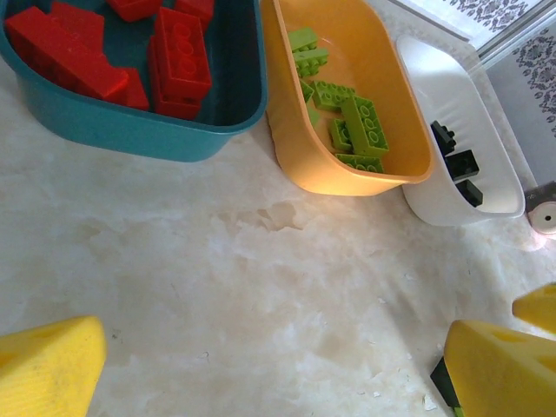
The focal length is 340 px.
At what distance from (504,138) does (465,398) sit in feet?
2.279

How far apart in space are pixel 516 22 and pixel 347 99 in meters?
0.633

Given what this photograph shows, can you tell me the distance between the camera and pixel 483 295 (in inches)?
16.13

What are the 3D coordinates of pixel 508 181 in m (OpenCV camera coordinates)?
(0.301, -0.039, 0.430)

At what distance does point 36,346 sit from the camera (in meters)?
0.072

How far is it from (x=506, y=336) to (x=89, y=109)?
0.206m

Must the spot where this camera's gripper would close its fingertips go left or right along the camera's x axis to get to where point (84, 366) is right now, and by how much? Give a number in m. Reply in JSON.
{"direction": "left", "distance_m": 0.048}

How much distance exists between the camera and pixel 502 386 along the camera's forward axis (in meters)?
0.073

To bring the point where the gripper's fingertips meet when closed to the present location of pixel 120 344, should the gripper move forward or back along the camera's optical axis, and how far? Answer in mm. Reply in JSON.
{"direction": "forward", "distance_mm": 109}

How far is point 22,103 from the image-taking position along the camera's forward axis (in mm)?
226

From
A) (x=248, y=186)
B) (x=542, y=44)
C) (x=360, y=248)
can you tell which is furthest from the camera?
(x=542, y=44)

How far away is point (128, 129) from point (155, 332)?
0.127m

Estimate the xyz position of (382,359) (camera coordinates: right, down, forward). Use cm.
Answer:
(9.7, 12.9, 29.7)

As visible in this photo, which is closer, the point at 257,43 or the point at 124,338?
the point at 124,338

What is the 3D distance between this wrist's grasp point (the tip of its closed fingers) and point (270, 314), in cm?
17.2

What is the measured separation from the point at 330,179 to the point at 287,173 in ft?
0.144

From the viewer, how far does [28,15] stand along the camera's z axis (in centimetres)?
18.6

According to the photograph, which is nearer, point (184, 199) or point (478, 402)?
point (478, 402)

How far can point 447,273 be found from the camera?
1.282 feet

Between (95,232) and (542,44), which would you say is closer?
(95,232)

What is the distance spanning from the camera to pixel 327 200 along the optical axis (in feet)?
1.103

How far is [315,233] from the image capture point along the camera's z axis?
313 millimetres

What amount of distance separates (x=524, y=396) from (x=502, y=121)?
752mm

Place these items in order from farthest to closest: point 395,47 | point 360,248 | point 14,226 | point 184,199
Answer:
point 395,47 → point 360,248 → point 184,199 → point 14,226

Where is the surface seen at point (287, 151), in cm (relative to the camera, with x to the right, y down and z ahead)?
(1.3, -5.2, 30.0)

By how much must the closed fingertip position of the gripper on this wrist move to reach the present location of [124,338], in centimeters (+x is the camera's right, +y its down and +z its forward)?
(-9.0, 4.3, 11.2)

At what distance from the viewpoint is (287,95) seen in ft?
0.936
